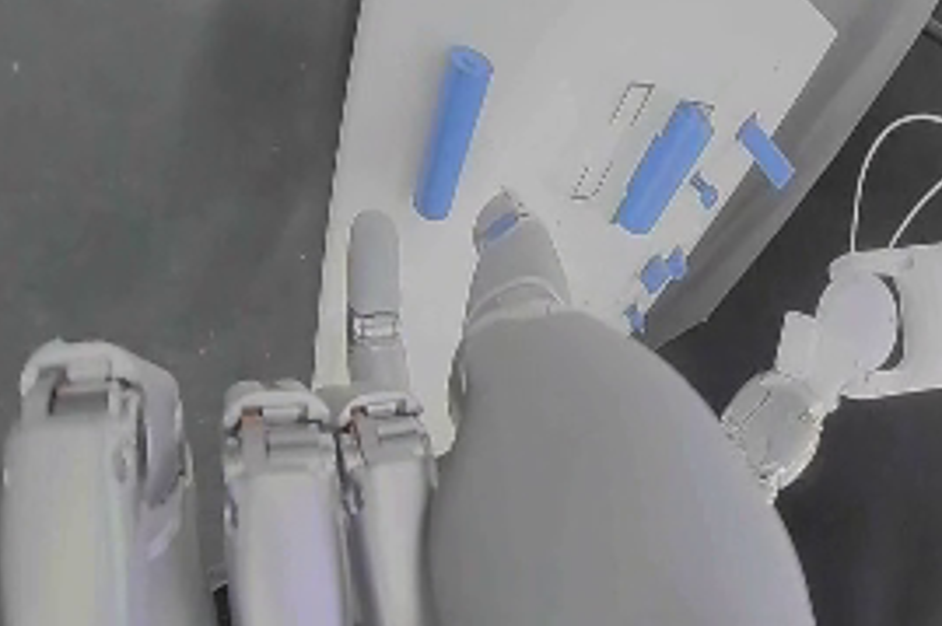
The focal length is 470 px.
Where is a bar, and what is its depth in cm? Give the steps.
Location: (456, 131)
Endpoints: (430, 219), (472, 50)
Size in pixels = sqrt((472 - 430)^2 + (219 - 50)^2) = 174 px
Real size: about 5.5 cm
Depth = focal length * real size / size in pixels = 470 * 5.5 / 174 = 14.9 cm
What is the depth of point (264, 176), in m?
0.143
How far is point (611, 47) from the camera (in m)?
0.181
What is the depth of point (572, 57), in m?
0.174
